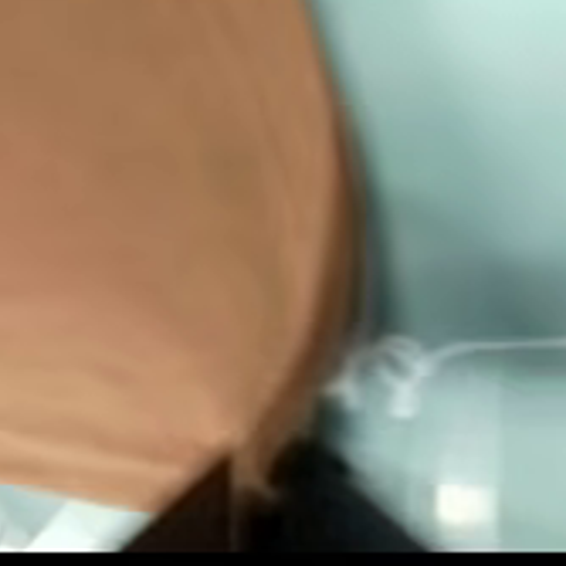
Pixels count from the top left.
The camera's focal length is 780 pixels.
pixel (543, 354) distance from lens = 15 centimetres
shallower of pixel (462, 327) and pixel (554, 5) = pixel (554, 5)
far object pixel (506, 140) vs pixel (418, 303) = pixel (418, 303)
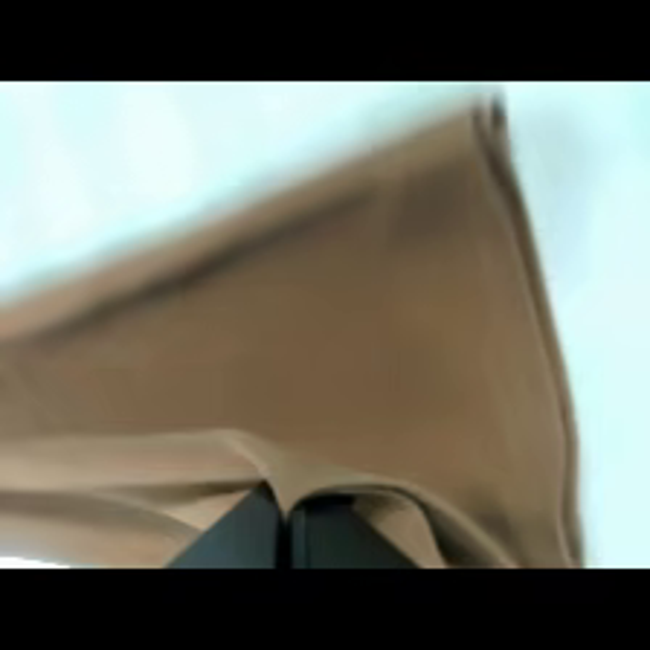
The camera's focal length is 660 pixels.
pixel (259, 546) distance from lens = 14 centimetres
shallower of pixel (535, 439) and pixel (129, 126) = pixel (535, 439)
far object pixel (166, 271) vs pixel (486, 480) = pixel (166, 271)
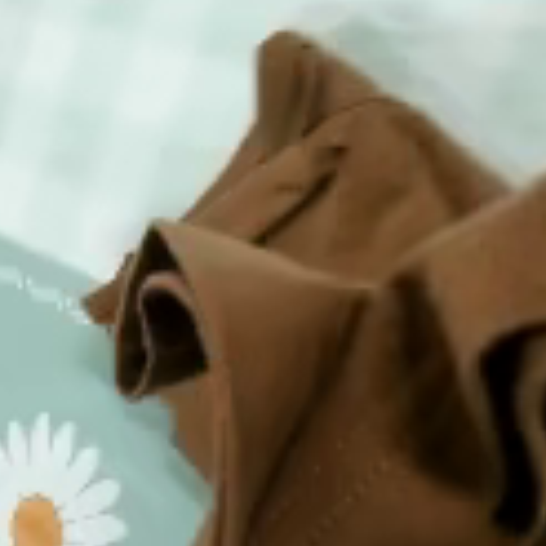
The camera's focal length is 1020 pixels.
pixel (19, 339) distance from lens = 55 centimetres
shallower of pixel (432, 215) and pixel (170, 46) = pixel (432, 215)
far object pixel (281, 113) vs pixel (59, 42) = pixel (59, 42)
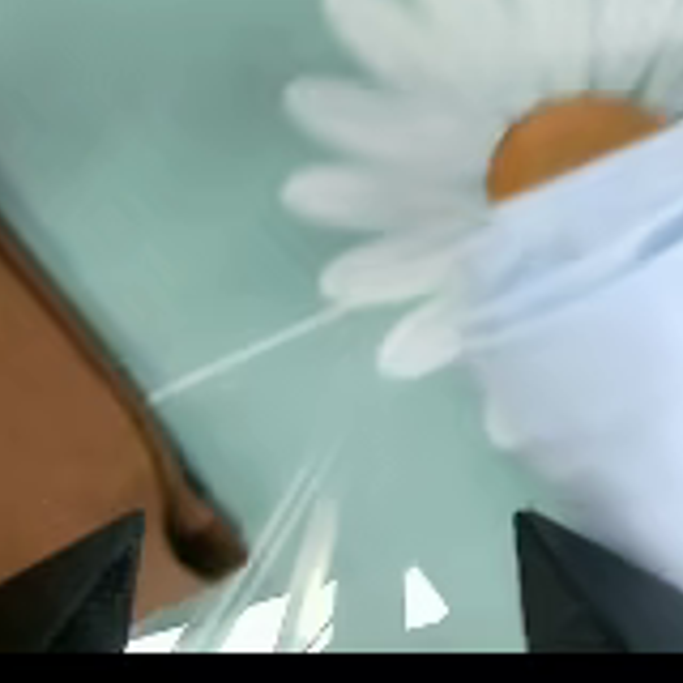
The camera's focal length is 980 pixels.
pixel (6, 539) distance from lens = 30 centimetres
